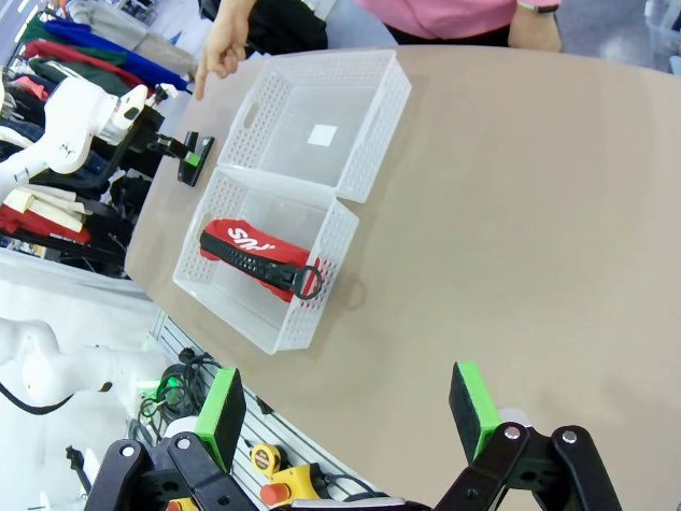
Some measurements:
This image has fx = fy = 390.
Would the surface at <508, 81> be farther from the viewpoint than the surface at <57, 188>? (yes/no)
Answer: no
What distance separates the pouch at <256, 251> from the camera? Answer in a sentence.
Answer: That's 512 mm.
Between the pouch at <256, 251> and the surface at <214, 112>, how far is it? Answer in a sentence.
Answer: I'd say 514 mm.
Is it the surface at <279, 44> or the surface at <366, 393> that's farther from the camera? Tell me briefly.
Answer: Farther: the surface at <279, 44>
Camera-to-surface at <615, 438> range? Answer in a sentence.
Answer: Its depth is about 281 mm.
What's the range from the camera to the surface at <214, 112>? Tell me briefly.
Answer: Close to 855 mm.
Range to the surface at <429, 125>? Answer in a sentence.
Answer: The camera is 497 mm from the surface at <429, 125>.
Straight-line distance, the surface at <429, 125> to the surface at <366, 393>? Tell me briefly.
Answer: Straight line: 355 mm.
